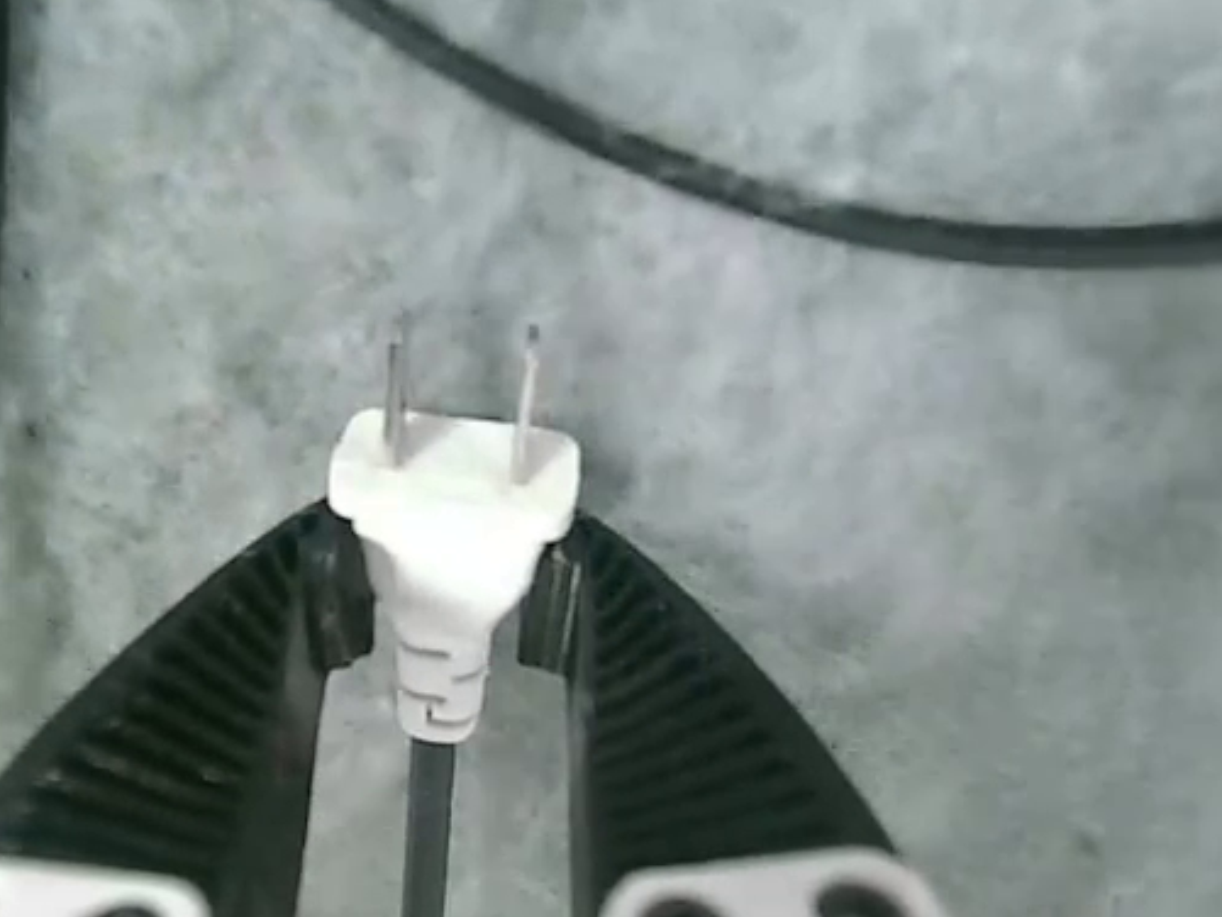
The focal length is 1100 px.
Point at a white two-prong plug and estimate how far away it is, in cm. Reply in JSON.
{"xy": [457, 503], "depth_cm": 11.6}
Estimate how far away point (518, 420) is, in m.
0.121
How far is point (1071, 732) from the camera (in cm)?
13.5
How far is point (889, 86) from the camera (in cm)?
10.3
